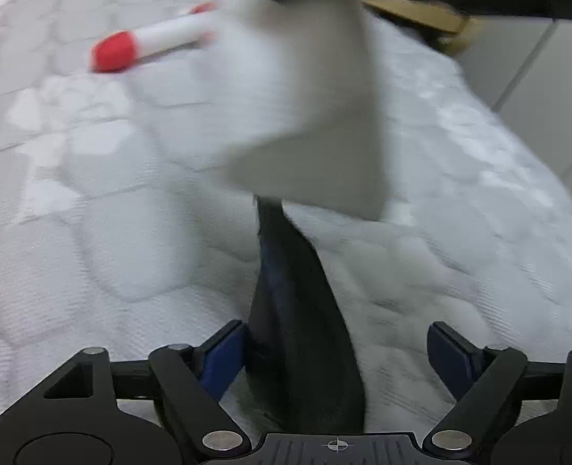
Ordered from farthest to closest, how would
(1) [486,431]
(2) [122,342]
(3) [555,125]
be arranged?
(3) [555,125]
(2) [122,342]
(1) [486,431]

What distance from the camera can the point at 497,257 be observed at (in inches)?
10.97

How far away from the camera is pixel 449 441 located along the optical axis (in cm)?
5.7

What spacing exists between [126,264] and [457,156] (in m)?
0.302

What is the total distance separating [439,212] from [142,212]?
219mm

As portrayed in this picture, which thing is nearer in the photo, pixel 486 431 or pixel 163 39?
pixel 486 431

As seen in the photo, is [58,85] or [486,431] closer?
[486,431]

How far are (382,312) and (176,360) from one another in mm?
156

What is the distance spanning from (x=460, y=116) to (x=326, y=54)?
13.10 inches

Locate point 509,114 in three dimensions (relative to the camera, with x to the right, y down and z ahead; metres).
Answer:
(0.813, -0.444, 1.220)

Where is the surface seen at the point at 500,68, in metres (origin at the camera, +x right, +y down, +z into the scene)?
(0.779, -0.618, 1.194)

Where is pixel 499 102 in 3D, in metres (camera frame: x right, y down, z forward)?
(0.786, -0.494, 1.246)

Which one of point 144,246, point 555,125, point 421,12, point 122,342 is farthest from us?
point 555,125

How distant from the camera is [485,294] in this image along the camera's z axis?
253 millimetres

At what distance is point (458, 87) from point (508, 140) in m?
0.099

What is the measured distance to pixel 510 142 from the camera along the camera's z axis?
0.400m

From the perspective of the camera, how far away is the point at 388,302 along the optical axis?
0.229 m

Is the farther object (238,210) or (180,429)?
(238,210)

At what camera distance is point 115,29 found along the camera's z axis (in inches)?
13.48

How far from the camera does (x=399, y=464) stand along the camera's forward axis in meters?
0.053

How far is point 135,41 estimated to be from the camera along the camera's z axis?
11.30 inches

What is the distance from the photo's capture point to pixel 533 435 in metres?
0.053

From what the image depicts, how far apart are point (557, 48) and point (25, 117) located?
143.9cm
